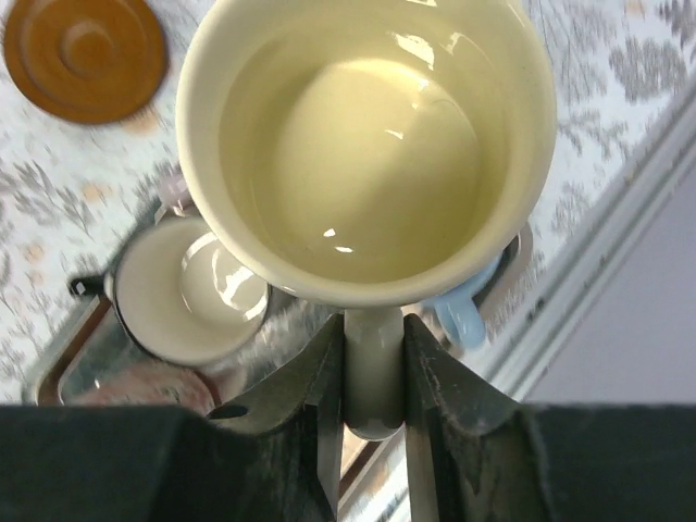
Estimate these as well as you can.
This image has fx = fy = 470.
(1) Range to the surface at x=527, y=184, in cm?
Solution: 11.1 cm
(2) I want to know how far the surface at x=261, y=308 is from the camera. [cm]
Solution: 28.2 cm
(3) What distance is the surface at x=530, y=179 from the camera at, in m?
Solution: 0.111 m
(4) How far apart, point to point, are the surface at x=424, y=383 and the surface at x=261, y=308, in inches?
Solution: 7.9 in
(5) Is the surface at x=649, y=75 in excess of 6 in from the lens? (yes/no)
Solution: Yes
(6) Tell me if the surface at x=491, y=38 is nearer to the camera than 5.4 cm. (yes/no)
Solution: No
